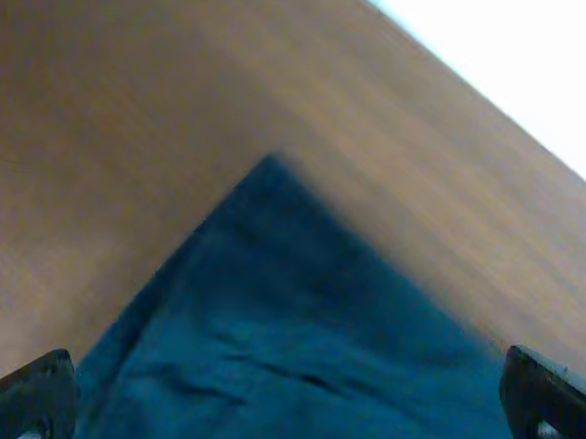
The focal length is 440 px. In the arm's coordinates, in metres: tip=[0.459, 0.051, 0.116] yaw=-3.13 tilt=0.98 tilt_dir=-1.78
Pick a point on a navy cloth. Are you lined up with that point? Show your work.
Navy cloth: pixel (281, 353)
Where the gripper would land if lowered vertically: (206, 411)
Error right in the picture ≈ 0.036 m
Error up in the picture ≈ 0.029 m
Picture right, in the arm's axes = (cos(yaw), sin(yaw)) = (cos(-3.13), sin(-3.13)) = (-1.000, -0.012)
Picture up, in the arm's axes = (-sin(yaw), cos(yaw)) = (0.012, -1.000)
Move = error right × picture right + error up × picture up = 0.036 × (-1.000, -0.012) + 0.029 × (0.012, -1.000) = (-0.036, -0.029) m
Goal = tip + move = (0.459, 0.051) + (-0.036, -0.029) = (0.423, 0.022) m
Length of the move = √((-0.036)² + (-0.029)²) = 0.046 m
Lined up (within 0.02 m)? 0.046 ≥ 0.02, so no
